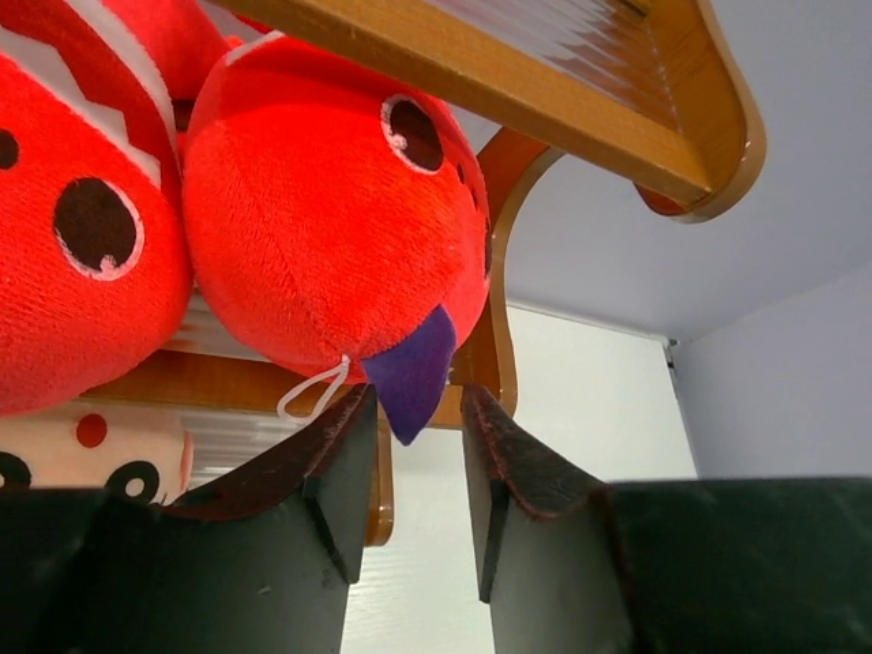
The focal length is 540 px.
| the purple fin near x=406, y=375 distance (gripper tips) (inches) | 0.3 |
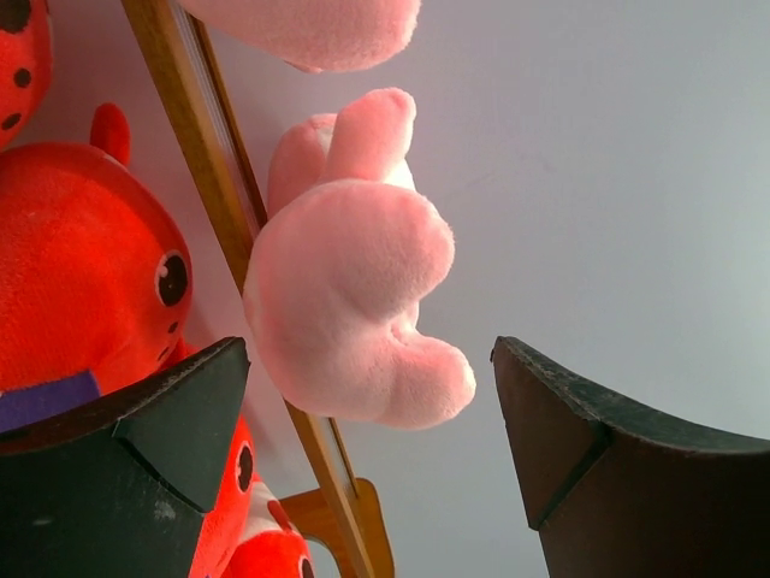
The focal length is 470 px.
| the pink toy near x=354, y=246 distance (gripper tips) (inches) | 1.3 |
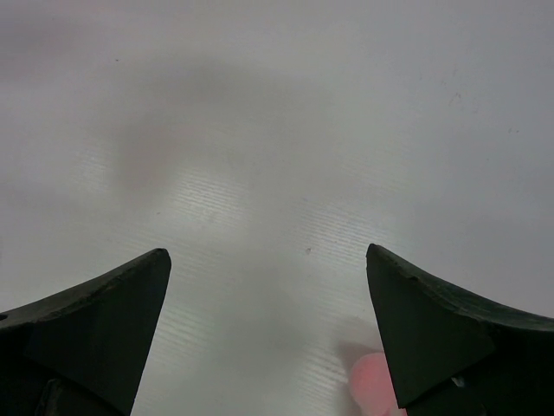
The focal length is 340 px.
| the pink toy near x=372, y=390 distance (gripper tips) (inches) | 5.9 |
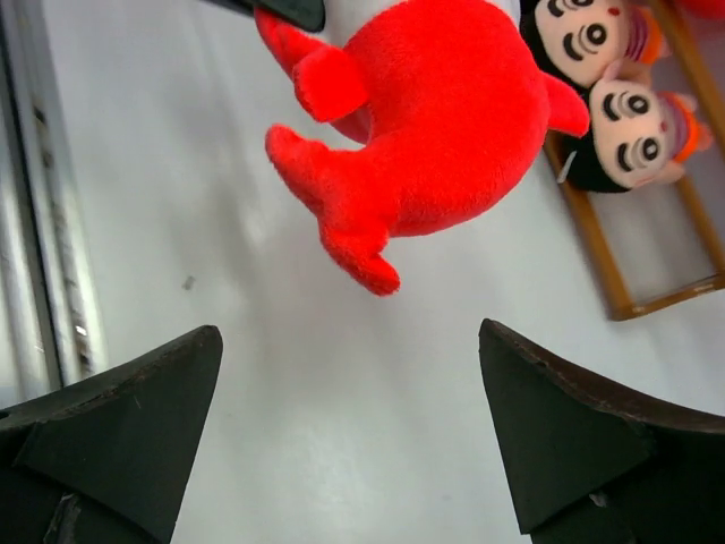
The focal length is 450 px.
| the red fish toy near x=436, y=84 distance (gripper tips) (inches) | 3.5 |
